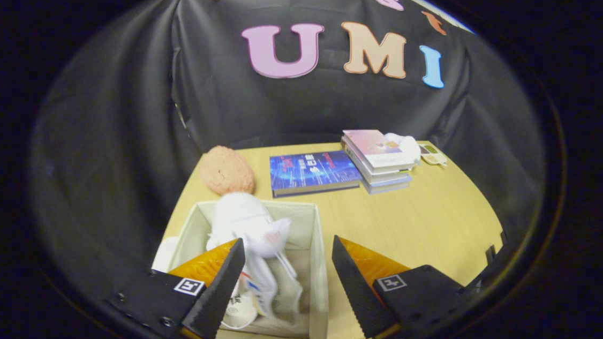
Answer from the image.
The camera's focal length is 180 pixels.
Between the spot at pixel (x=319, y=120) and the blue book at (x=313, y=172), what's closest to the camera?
The blue book at (x=313, y=172).
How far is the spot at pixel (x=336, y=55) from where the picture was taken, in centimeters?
Roughly 57.0 centimeters.
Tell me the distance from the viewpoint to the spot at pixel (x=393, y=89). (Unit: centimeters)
Roughly 68.1 centimeters.
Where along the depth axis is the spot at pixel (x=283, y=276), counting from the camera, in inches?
Roughly 10.8 inches.
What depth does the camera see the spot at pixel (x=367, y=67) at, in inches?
Roughly 24.0 inches.
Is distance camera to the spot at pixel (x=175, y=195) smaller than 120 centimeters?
Yep.
